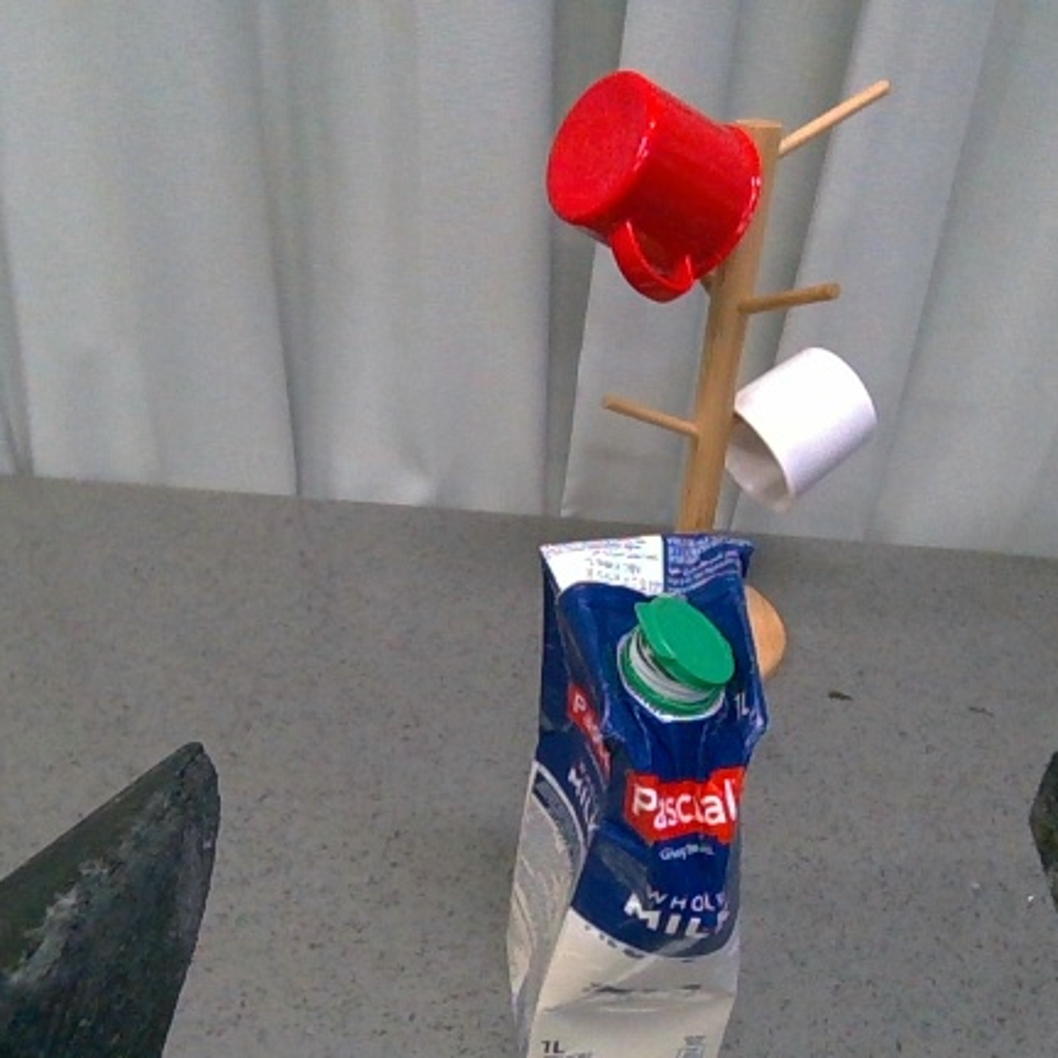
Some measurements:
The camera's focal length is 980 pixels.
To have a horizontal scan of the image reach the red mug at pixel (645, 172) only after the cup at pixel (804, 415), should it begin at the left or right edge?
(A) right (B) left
A
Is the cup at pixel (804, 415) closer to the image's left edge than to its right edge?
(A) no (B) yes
A
